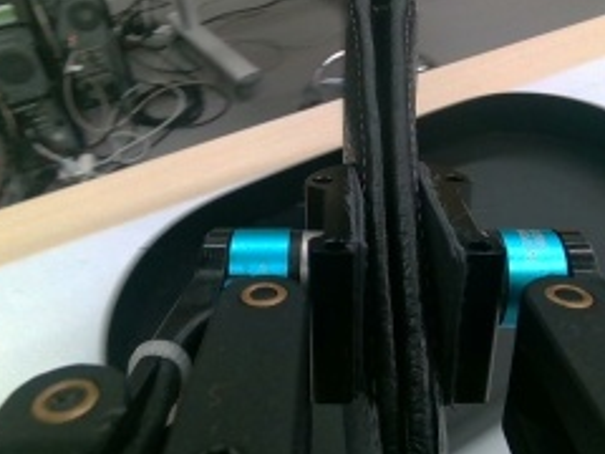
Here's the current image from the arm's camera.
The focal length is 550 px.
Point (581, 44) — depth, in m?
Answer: 0.437 m
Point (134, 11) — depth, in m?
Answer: 1.825 m
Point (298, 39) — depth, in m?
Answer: 1.770 m
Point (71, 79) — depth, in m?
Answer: 1.353 m
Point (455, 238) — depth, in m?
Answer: 0.082 m
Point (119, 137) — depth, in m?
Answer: 1.442 m
